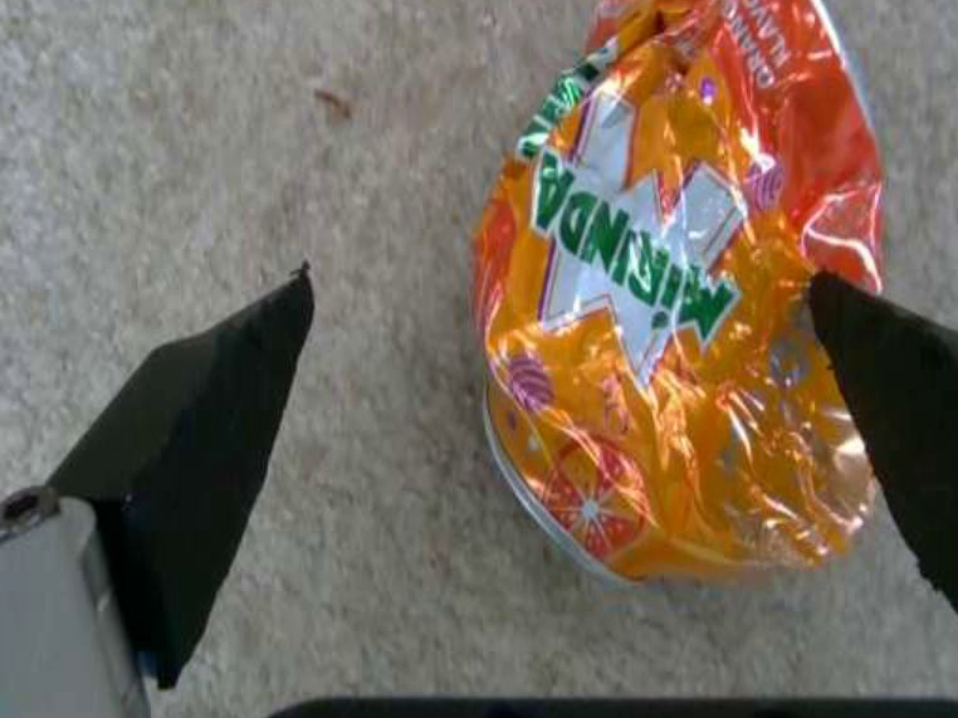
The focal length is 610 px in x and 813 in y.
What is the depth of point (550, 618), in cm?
15.4
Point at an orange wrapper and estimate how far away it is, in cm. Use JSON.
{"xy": [695, 169], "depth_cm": 11.6}
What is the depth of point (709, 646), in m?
0.151
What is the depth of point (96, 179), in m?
0.168
